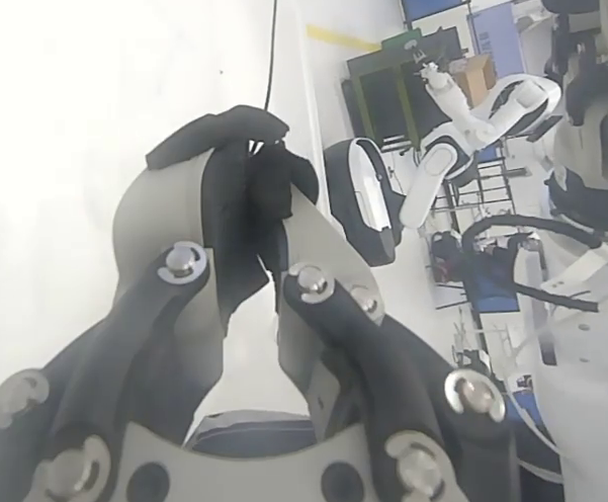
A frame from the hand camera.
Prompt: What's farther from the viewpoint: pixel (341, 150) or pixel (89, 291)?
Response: pixel (341, 150)

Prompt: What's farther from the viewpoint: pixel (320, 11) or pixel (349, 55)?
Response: pixel (349, 55)

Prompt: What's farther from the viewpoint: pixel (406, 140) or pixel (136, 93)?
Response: pixel (406, 140)

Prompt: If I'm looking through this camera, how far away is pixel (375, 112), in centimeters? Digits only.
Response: 331

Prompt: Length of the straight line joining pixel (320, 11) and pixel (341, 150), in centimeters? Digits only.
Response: 154

